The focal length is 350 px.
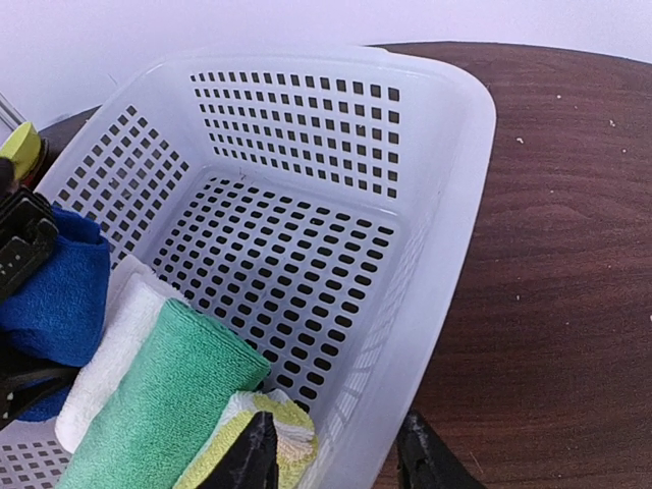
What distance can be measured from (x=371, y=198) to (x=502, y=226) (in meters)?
0.093

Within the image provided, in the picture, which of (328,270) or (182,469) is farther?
(328,270)

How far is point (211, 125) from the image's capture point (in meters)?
0.247

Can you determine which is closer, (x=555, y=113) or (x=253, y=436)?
(x=253, y=436)

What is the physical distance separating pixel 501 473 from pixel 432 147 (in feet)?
0.609

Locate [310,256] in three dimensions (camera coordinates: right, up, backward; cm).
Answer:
(-1.4, -0.9, -22.8)

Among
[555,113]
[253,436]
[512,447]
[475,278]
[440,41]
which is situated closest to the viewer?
[253,436]

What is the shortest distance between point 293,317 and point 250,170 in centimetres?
12.3

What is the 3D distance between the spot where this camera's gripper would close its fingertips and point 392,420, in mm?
17

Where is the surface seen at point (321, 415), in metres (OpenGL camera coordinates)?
(-0.005, -0.097, -0.179)

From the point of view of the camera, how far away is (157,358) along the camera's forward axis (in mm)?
139

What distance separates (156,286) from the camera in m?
0.166

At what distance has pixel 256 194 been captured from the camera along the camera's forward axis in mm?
260

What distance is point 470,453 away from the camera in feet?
0.515

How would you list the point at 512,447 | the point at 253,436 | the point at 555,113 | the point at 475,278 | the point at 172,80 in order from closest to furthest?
the point at 253,436 < the point at 512,447 < the point at 475,278 < the point at 172,80 < the point at 555,113

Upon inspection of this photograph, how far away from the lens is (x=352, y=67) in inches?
6.37

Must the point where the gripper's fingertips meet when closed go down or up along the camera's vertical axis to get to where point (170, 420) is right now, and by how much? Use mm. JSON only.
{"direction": "down", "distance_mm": 23}

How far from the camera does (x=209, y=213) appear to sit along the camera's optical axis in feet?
0.859

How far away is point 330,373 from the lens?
189mm

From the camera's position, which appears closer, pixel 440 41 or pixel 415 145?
pixel 415 145

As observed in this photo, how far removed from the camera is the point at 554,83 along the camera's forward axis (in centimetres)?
27.3

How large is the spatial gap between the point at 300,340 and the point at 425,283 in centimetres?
12.2

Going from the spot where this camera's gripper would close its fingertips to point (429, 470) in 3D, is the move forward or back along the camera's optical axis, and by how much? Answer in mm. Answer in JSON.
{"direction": "back", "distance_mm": 31}

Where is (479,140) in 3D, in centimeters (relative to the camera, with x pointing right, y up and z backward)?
(5.9, 4.1, -12.4)

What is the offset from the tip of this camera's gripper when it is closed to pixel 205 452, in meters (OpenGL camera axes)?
(-0.056, -0.036, -0.031)

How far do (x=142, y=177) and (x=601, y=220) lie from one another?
35.5cm

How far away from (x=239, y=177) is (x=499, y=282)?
210 mm
